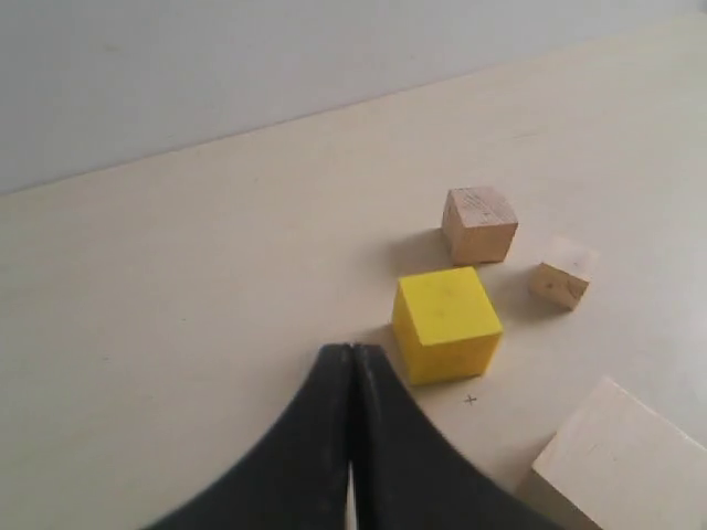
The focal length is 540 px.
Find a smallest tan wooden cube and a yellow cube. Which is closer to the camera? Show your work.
Smallest tan wooden cube: pixel (560, 278), depth ≈ 45.2 cm
Yellow cube: pixel (447, 328), depth ≈ 37.8 cm
Compare the depths: 37.8 < 45.2
Closer to the camera: yellow cube
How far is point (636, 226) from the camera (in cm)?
53.9
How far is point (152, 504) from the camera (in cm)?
35.2
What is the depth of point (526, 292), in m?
0.479
